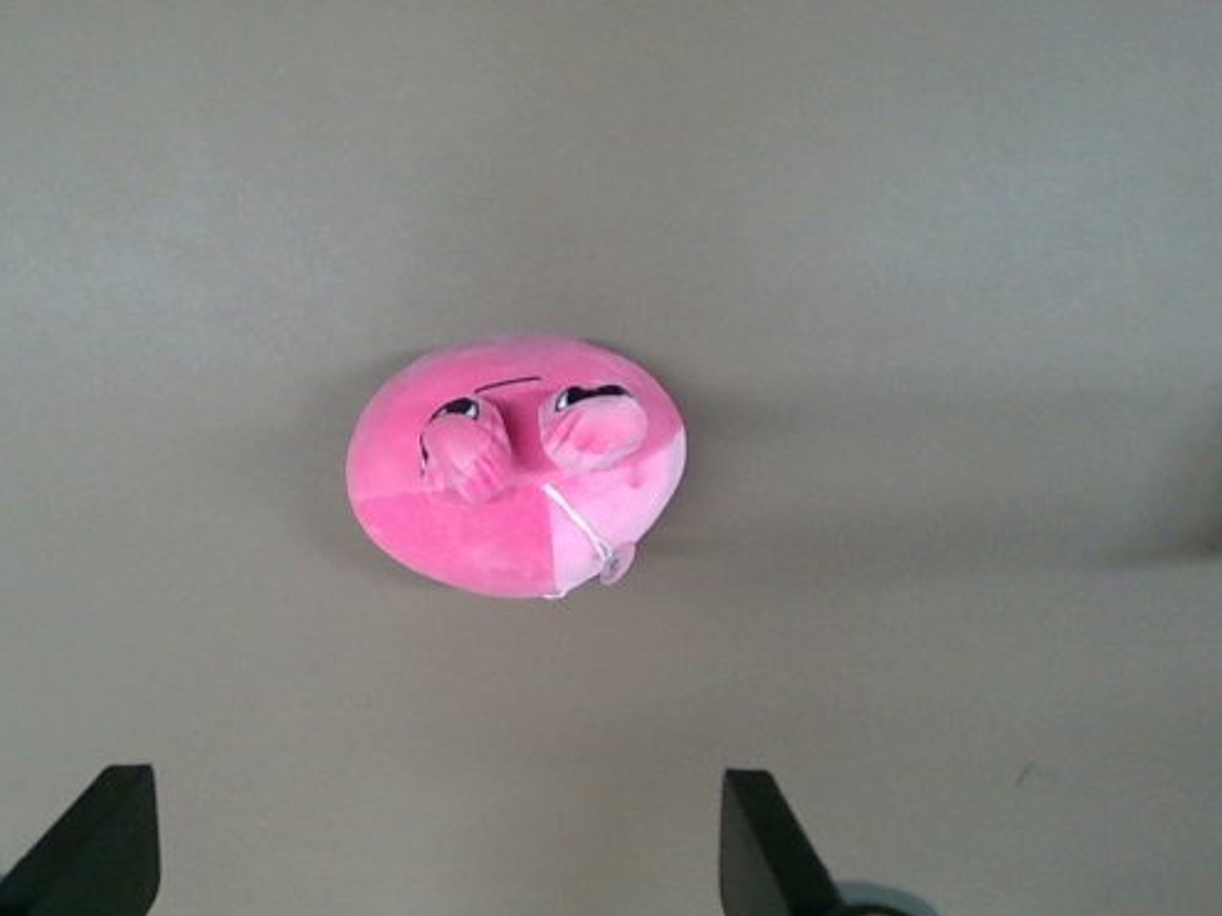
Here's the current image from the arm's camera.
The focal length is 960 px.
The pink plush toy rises 18.9 cm from the table.
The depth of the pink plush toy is 47.5 cm.
